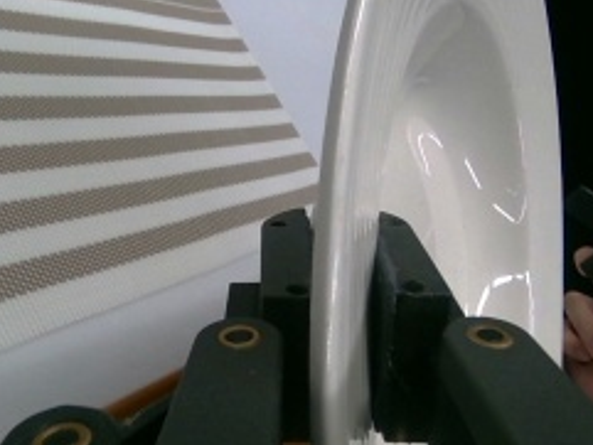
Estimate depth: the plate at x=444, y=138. Roughly 7 inches from the viewpoint.
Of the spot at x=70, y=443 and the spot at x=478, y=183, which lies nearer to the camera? Going with the spot at x=70, y=443.
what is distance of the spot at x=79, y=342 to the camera It's 7 inches away.
